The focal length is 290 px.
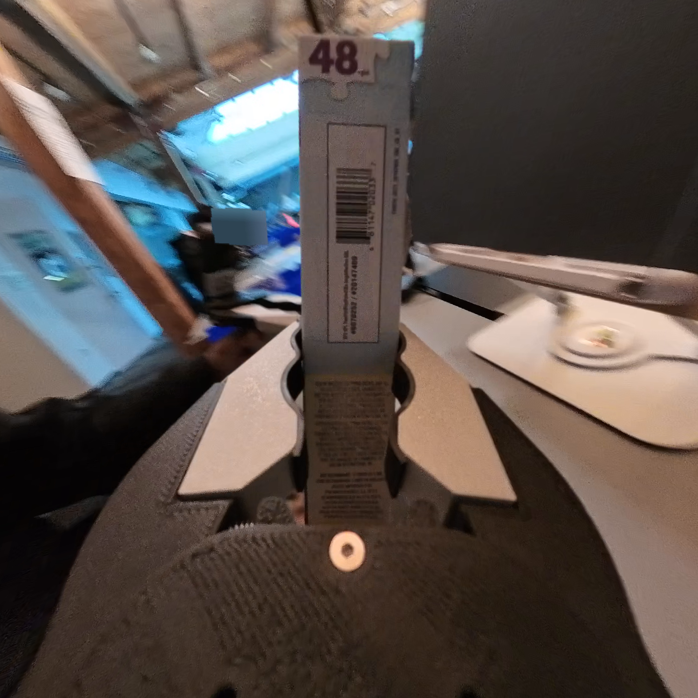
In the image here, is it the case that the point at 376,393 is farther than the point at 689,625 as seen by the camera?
No

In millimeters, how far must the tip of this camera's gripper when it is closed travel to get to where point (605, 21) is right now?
217

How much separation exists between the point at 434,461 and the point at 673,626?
0.20m

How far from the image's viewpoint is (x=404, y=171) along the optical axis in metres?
0.10

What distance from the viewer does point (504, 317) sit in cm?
42.0

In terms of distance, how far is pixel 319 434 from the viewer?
0.408 feet

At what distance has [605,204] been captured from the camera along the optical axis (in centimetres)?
16.9

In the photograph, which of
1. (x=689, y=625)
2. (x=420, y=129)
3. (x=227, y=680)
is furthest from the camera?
(x=420, y=129)

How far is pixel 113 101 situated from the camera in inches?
183.63

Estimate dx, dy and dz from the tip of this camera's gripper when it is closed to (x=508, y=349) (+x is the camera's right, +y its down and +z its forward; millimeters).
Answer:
(190, 15, 197)

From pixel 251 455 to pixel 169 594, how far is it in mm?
29

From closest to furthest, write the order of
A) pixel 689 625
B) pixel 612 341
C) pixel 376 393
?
pixel 376 393 < pixel 689 625 < pixel 612 341

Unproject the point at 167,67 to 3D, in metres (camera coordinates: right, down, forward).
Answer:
(-2.822, -4.372, 4.541)

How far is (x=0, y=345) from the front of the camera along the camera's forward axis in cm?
308.6

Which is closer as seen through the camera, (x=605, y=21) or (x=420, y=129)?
(x=605, y=21)

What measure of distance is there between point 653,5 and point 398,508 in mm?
270

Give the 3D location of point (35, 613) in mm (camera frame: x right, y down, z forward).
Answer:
(-319, 269, 298)

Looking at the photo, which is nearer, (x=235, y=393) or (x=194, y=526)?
(x=194, y=526)

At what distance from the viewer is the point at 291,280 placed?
841 mm

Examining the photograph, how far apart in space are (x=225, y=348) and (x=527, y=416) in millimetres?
330

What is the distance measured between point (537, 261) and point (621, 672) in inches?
8.38

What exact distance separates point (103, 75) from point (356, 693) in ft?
19.43

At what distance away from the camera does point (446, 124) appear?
0.30 meters

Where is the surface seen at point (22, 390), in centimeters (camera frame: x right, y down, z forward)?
(-356.5, 45.8, 319.6)

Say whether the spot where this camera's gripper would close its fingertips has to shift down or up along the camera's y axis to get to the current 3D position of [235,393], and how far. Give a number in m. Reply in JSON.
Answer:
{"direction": "down", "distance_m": 0.028}

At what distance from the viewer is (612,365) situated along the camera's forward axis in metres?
0.27

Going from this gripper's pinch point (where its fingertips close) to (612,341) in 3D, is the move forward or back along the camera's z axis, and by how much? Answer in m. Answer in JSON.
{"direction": "forward", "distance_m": 0.135}
